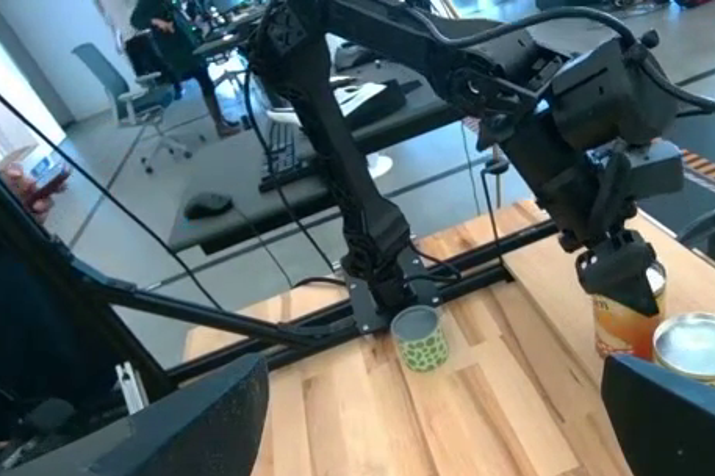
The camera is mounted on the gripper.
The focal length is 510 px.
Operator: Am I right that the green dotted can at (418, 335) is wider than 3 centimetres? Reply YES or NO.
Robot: YES
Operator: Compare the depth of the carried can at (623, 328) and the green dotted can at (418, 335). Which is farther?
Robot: green dotted can
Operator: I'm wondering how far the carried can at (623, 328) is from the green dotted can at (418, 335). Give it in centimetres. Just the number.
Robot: 24.3
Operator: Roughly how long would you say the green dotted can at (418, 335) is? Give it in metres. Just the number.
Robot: 0.085
